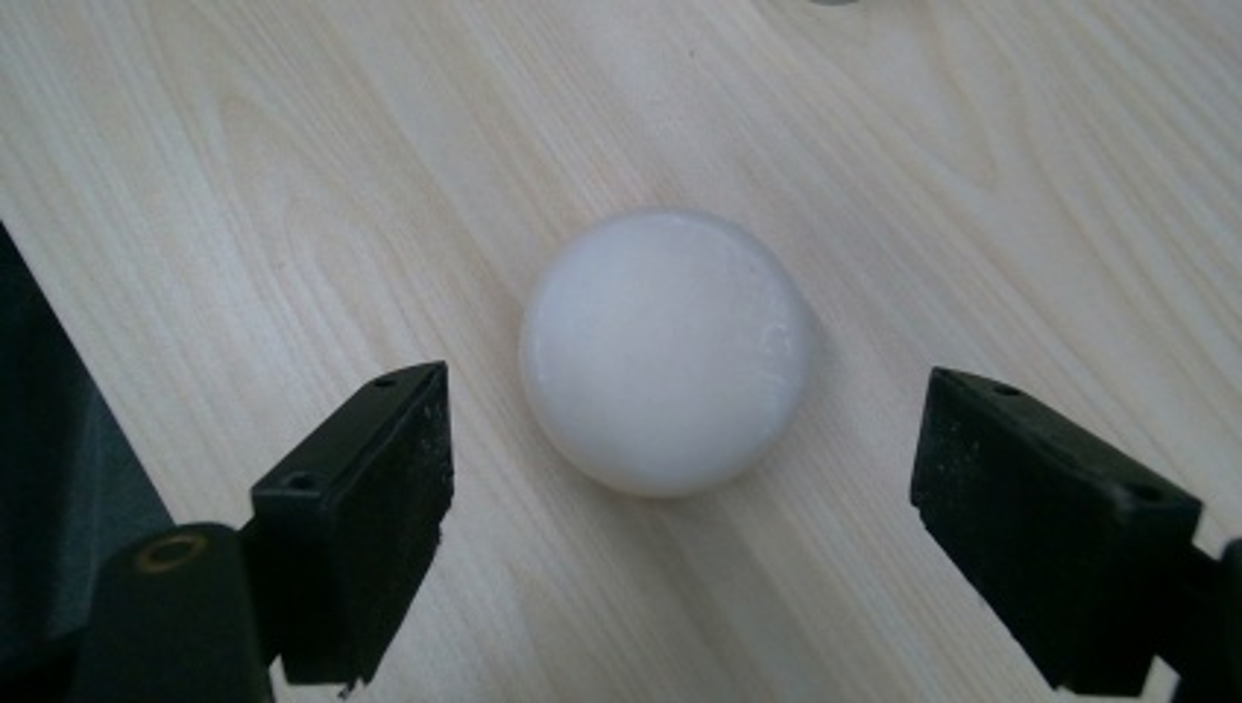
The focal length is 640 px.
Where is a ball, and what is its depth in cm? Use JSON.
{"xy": [666, 350], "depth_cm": 13.7}
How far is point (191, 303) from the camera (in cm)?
17.3
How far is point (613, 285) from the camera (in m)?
0.14
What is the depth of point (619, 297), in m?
0.14
